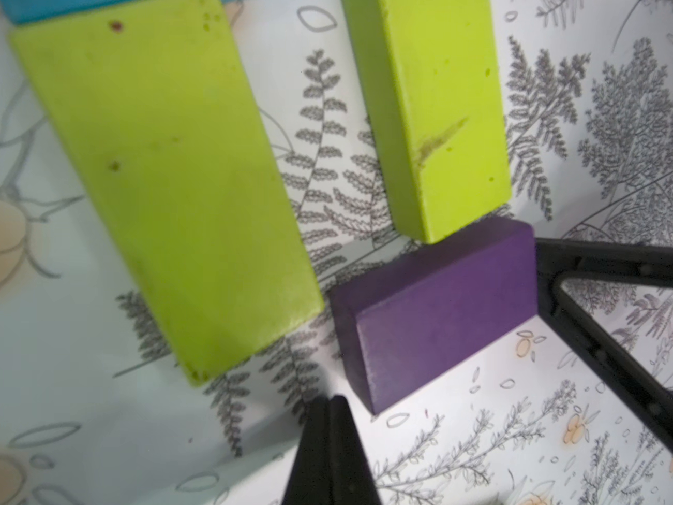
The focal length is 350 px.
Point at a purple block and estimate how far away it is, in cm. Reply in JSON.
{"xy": [434, 311], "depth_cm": 8.8}
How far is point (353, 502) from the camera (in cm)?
6.2
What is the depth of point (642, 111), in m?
0.140
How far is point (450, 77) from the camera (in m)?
0.078
